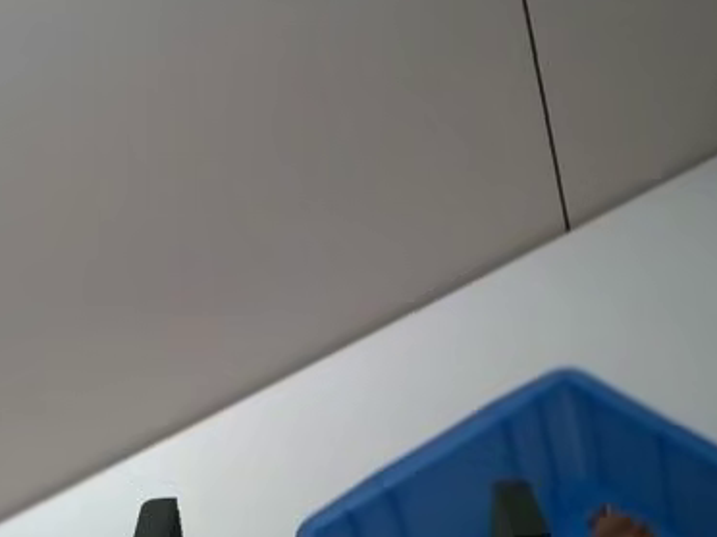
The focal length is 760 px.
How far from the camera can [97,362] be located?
551 millimetres

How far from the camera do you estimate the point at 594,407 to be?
1.319ft

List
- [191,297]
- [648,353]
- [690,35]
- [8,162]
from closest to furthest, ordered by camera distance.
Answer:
[8,162] → [648,353] → [191,297] → [690,35]

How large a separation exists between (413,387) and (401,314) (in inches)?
4.51

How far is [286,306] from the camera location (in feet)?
2.007

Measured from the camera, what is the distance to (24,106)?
0.481 meters

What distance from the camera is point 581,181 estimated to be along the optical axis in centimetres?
71.5

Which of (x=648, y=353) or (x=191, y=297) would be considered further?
(x=191, y=297)

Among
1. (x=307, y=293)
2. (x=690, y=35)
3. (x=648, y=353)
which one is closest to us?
(x=648, y=353)

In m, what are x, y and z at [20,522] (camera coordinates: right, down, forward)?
(-0.248, 0.187, 0.538)

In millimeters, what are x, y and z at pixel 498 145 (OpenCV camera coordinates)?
(118, -106, 662)

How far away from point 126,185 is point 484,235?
31.8cm

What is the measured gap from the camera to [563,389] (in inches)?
16.32

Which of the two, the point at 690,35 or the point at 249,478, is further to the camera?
the point at 690,35

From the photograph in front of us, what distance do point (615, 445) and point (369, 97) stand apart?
32.2cm

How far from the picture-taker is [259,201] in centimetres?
57.6

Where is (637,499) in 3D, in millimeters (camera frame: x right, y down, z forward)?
(141, 118, 401)

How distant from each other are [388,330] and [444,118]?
0.181 m

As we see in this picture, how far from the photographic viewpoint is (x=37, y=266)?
1.683 ft

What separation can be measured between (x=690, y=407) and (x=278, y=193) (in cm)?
31.5

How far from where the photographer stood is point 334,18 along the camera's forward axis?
1.846 feet

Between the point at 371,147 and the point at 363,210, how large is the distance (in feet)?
0.169

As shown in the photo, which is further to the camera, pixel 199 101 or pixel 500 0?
pixel 500 0
